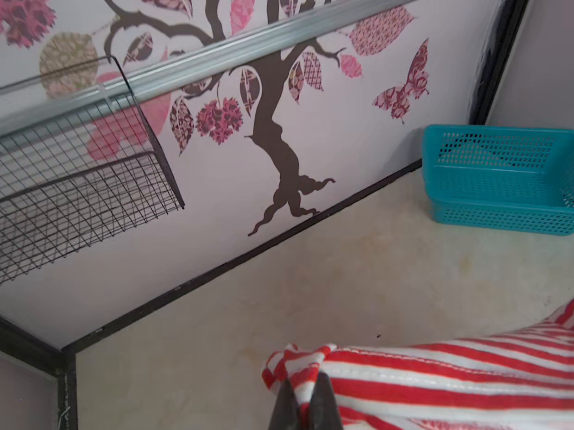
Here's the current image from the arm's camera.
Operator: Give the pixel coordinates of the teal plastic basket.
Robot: (x=514, y=180)
